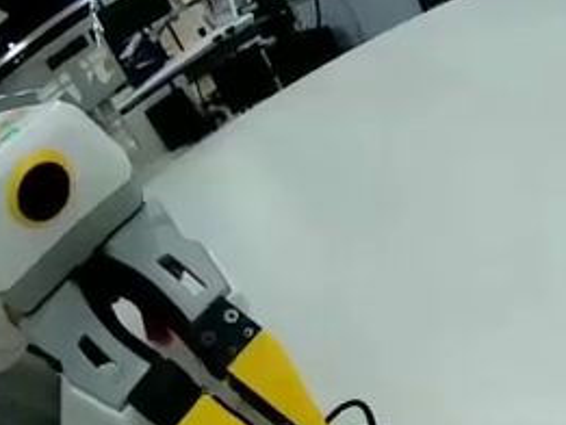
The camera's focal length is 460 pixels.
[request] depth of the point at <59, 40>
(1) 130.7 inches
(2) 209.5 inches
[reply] (2)
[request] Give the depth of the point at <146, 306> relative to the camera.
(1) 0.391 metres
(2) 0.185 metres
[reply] (2)
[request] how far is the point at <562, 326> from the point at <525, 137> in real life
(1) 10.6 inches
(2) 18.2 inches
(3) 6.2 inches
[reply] (3)
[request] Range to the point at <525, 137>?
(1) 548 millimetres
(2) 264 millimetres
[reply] (2)
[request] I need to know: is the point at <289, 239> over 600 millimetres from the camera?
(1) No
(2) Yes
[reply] (1)
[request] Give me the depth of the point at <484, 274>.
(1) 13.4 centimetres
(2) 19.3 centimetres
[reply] (2)
